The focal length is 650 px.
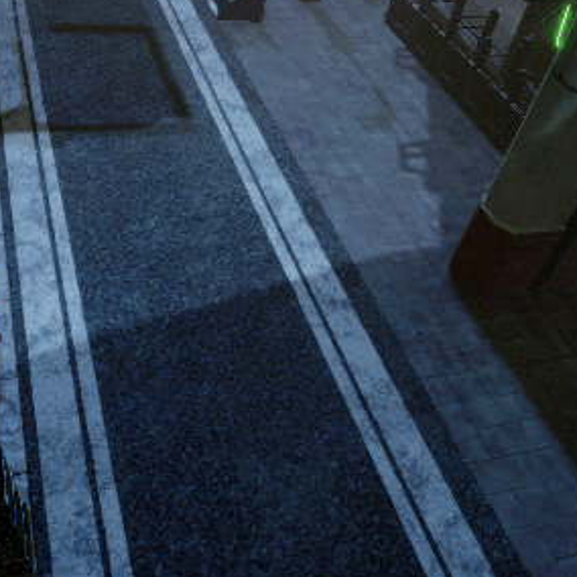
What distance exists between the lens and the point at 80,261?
856cm

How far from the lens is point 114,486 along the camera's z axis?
6258mm

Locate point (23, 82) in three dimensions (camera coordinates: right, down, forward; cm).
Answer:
(-465, -349, 1153)

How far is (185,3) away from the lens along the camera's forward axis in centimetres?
1506

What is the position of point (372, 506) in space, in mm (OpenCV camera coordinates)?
(873, 2330, 6690)

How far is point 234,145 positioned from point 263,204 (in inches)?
63.4

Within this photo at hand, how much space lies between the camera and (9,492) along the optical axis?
4.93 meters

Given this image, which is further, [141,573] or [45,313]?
[45,313]

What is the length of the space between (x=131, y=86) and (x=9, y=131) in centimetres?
254

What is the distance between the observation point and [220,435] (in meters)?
6.97

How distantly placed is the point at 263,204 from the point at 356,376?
3463 mm

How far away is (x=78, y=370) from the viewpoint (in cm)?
724

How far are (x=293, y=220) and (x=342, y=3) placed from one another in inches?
341

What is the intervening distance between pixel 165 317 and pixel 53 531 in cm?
307

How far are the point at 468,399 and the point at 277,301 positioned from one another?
107 inches

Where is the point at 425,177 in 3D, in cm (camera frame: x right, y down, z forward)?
(226, -177, 1162)

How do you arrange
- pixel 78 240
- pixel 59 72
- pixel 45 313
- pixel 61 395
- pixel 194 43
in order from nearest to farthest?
1. pixel 61 395
2. pixel 45 313
3. pixel 78 240
4. pixel 59 72
5. pixel 194 43

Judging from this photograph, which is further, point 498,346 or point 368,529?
point 498,346

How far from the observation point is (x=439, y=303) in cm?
929

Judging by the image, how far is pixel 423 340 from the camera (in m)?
8.69

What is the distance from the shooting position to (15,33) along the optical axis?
41.8 feet

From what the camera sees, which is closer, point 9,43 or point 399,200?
point 399,200

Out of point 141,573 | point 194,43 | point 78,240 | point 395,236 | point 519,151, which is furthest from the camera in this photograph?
point 194,43
